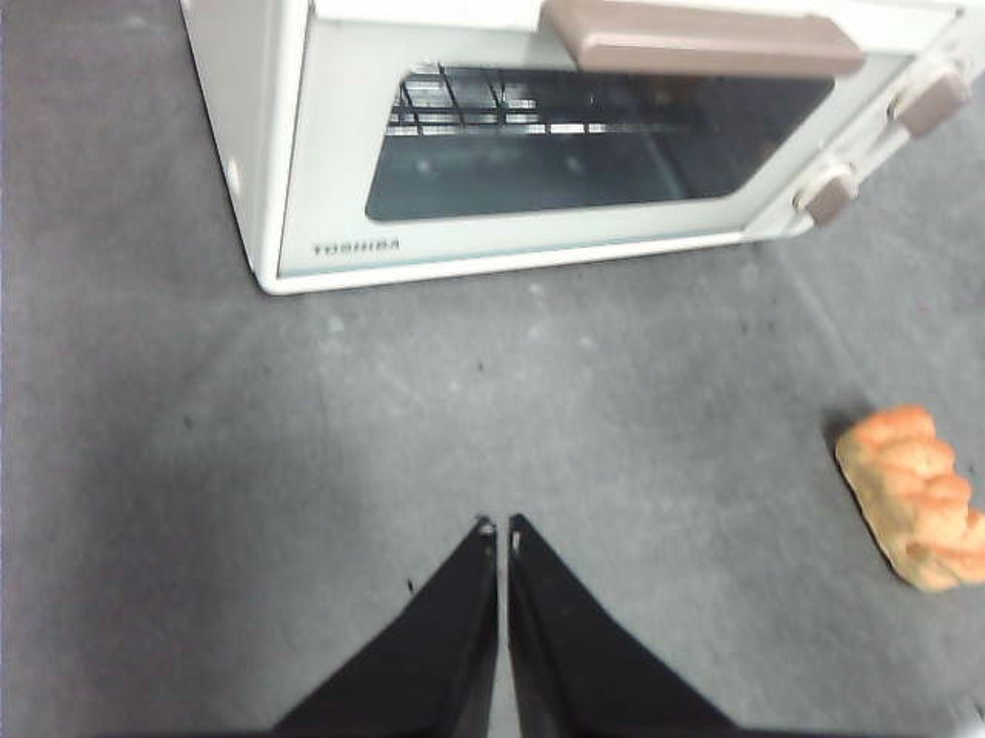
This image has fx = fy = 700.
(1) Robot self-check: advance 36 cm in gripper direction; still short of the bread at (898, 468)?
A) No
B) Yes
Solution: A
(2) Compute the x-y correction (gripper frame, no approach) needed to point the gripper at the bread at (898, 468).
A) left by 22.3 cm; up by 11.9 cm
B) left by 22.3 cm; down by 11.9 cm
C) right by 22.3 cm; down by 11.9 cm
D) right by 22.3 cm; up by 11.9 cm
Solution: C
